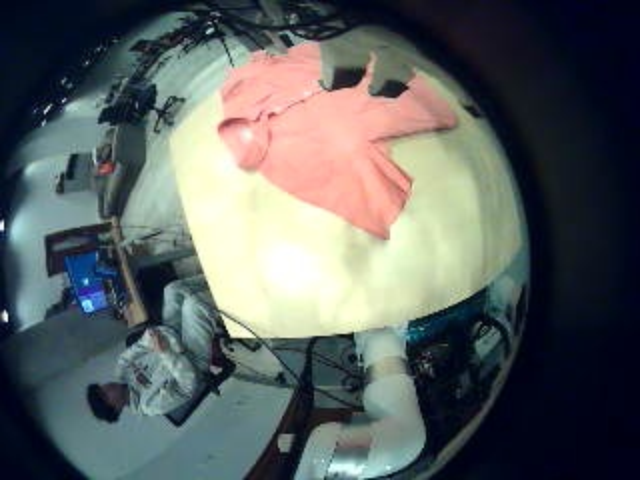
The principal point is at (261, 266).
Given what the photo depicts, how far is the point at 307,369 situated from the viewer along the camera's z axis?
0.276 metres

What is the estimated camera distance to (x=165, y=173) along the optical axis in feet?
5.092

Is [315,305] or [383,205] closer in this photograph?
[383,205]

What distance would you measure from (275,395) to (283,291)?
1.685m

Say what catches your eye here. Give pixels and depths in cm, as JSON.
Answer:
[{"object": "rounded pale table", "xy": [371, 251], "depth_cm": 23.6}]

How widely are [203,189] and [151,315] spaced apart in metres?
1.133

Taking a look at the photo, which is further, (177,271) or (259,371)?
(177,271)

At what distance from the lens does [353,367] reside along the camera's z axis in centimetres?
46.0

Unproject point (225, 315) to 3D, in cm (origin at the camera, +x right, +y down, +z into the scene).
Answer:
(-11.3, 15.2, 44.3)

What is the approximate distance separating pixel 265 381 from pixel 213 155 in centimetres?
212.2

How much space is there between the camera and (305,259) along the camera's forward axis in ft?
0.982

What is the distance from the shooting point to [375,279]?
0.796ft

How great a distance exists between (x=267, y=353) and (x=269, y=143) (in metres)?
1.682

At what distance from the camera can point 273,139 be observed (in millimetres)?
259

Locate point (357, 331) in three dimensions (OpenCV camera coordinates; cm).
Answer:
(20.9, 14.3, 27.8)

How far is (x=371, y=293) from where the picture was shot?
251mm

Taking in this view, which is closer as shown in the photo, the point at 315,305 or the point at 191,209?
the point at 315,305

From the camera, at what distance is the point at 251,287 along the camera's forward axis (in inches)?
14.93
